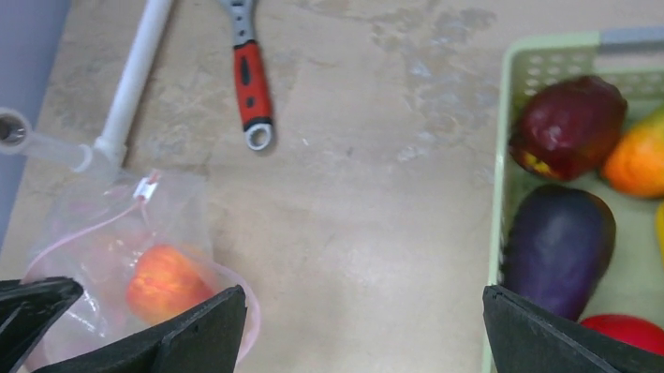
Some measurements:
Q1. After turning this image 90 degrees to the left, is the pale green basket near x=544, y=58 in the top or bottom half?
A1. top

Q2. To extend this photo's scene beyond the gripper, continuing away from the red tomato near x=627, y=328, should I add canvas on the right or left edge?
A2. left

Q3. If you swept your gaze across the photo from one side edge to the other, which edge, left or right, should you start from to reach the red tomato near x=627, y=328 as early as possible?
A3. right

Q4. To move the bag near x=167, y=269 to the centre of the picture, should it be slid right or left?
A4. right

